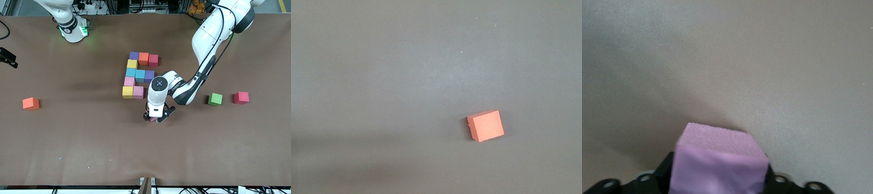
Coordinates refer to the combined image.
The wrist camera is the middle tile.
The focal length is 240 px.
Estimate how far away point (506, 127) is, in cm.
60.8
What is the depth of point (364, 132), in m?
0.600
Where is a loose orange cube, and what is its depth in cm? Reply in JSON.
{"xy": [486, 125], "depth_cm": 54.6}
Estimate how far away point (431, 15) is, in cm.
56.7
